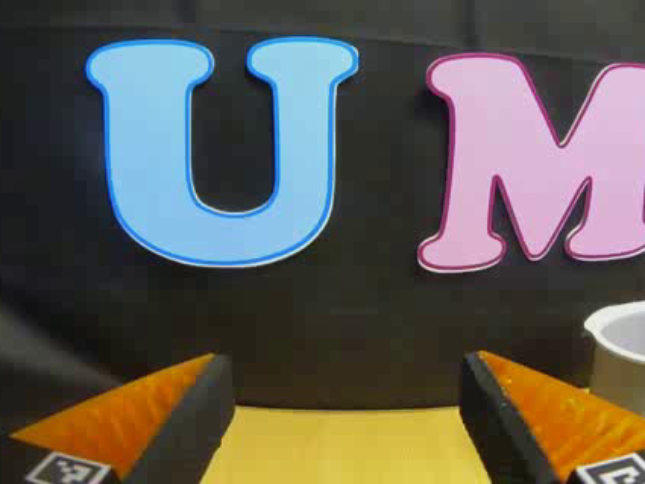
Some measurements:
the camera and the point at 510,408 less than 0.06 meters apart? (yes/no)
No.
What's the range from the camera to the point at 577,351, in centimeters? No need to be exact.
62 centimeters.
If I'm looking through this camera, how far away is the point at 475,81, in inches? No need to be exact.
19 inches.
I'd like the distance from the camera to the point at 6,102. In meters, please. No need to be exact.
0.47 meters.
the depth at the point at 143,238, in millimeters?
528 millimeters.
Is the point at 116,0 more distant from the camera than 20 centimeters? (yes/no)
Yes.
